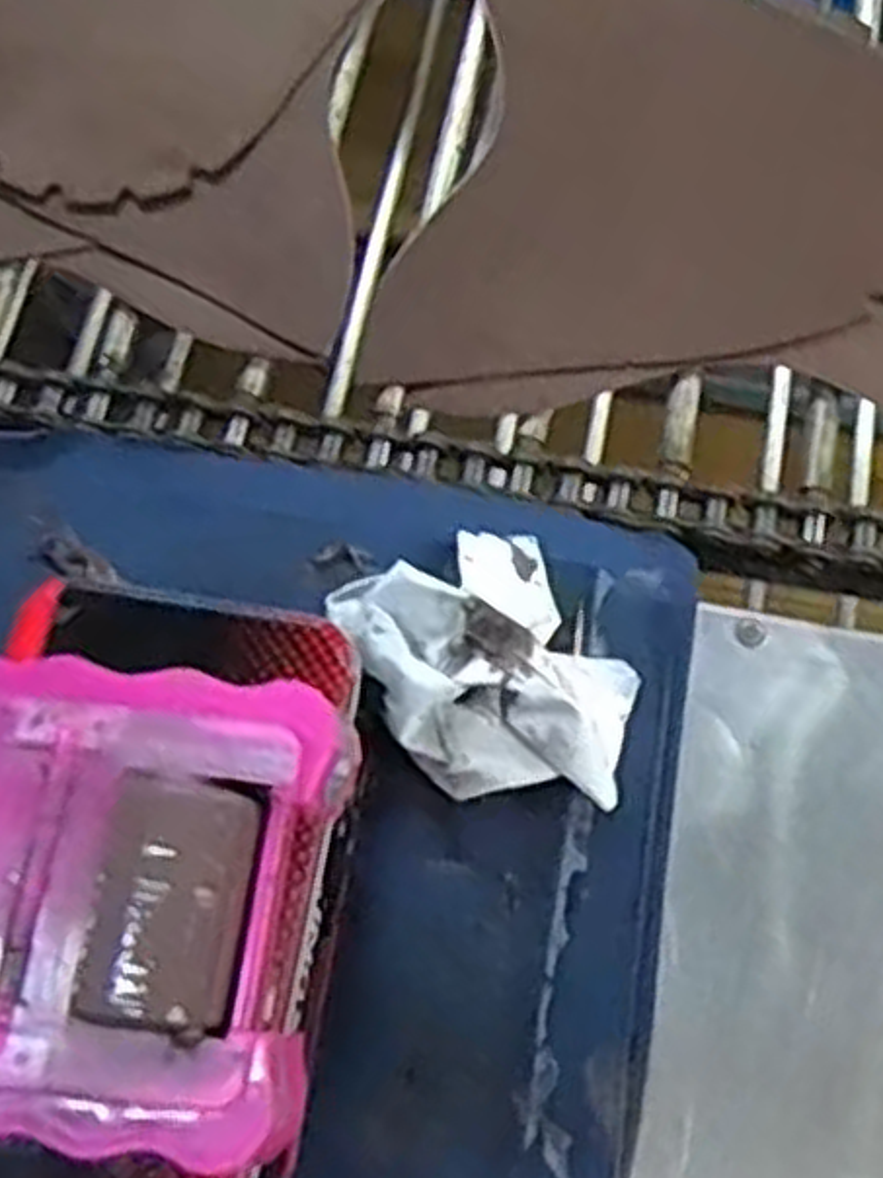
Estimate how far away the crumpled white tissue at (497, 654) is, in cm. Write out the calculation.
Edges: (362, 673), (637, 673)
Physical size ≈ 9.2 cm
Size in the image = 637 - 362 = 275 px
Focal length ≈ 1290 px
Distance from the camera = focal length × physical size / size in the image = 1290 × 9.2 / 275 = 43.2 cm
